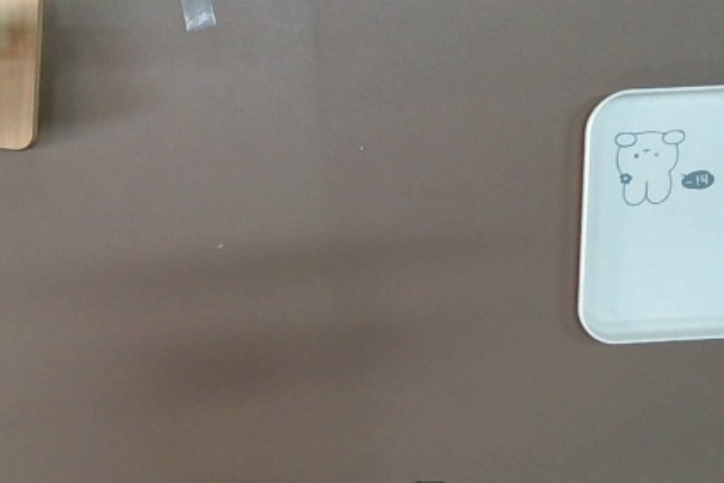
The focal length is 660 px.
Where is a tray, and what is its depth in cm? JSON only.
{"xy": [692, 208], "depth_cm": 56.4}
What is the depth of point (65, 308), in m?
0.578
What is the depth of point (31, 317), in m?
0.579
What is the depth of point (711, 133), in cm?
55.2
